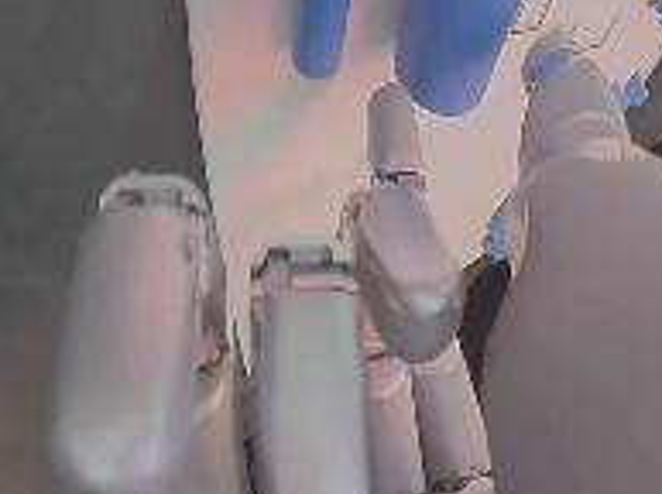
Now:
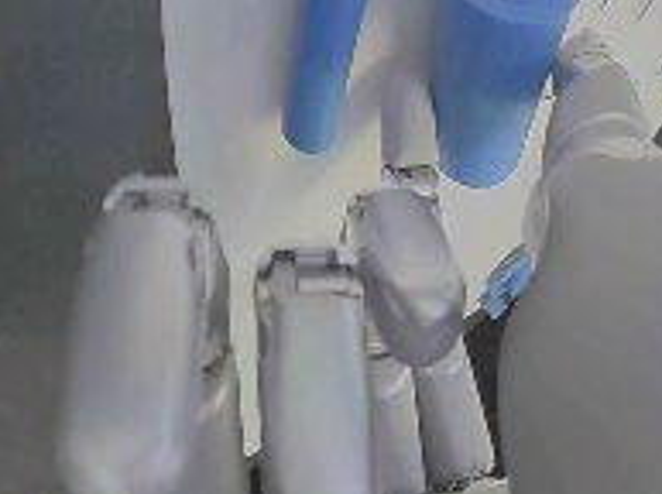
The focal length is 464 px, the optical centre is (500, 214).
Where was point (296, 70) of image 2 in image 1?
out of view
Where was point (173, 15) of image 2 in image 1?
out of view
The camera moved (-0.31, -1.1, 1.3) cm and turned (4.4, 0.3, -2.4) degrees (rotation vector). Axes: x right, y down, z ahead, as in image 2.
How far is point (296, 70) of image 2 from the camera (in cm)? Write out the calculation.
Same point in image 1: out of view, so can't triangulate
Depth ≈ 9.0 cm
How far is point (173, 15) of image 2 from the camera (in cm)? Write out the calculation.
Same point in image 1: out of view, so can't triangulate
Depth ≈ 7.2 cm
